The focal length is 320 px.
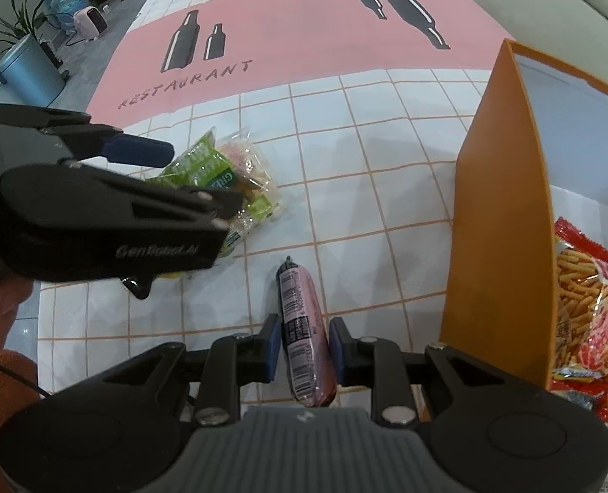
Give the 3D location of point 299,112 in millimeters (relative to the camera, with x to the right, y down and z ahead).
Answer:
(-4, -116, 257)

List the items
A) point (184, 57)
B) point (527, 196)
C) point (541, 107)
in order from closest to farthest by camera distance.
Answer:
point (527, 196) → point (541, 107) → point (184, 57)

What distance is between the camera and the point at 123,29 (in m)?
1.25

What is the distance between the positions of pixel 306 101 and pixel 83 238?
0.24m

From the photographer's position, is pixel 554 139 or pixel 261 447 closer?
pixel 261 447

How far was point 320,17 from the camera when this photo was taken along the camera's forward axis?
1.054 ft

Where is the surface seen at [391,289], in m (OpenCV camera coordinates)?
(0.054, 0.027, 0.193)

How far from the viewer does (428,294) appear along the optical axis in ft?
0.62

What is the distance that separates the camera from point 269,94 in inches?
10.66

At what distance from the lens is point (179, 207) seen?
110mm

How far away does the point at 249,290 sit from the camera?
204 mm

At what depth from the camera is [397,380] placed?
0.07 m

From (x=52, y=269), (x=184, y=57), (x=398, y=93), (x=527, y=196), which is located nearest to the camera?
(x=52, y=269)

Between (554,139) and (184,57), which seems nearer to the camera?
(554,139)

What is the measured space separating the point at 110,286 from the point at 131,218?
17.1 centimetres

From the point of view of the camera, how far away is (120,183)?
0.10m

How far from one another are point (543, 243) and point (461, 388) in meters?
0.05

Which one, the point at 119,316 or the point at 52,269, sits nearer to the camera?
the point at 52,269

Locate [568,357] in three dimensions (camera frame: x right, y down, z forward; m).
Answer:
(0.125, 0.052, 0.104)

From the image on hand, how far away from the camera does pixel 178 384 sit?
75mm

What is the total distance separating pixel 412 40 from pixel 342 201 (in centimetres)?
23.2

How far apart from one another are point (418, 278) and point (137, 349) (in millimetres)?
199

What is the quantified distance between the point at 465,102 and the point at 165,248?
278 mm
